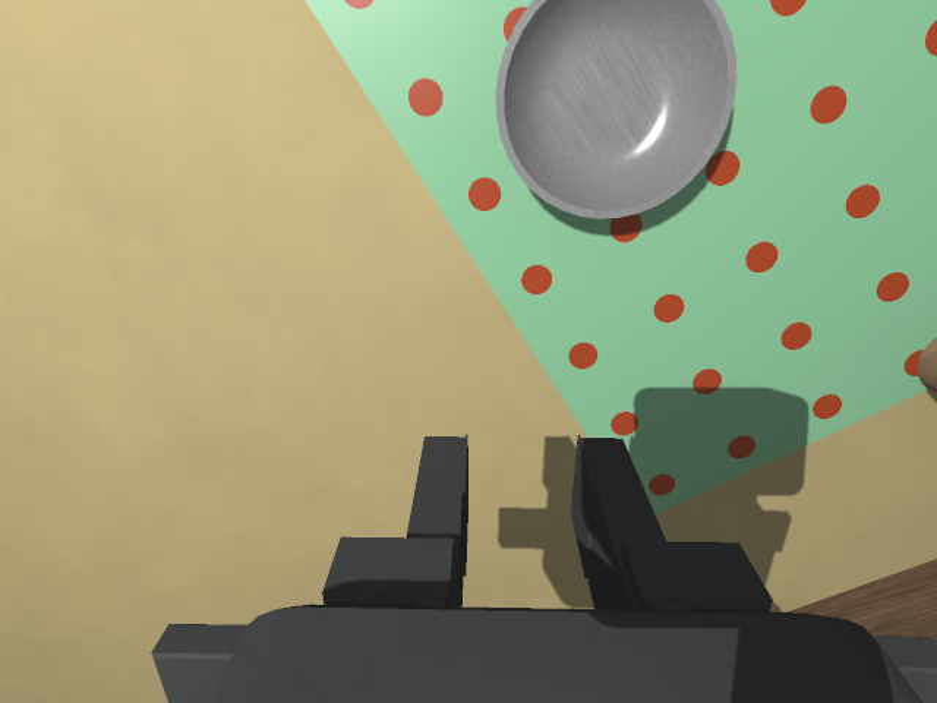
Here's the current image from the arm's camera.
Next target the bowl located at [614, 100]: what gripper-frame move gets the fingertips there, in cm? Roughly is fine. Answer in JSON. Count right and down and forward as positive.
Answer: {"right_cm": 4, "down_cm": -9, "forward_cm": 12}
In the gripper frame, what is the left/right and up/down move toward pixel [214, 116], in cm? Roughly is fine. Answer in JSON. Count right and down as positive.
Answer: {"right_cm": -12, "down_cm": -8}
How should I move, left or right, to get my gripper in line with pixel [841, 381]? Answer in JSON.
Answer: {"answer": "right"}
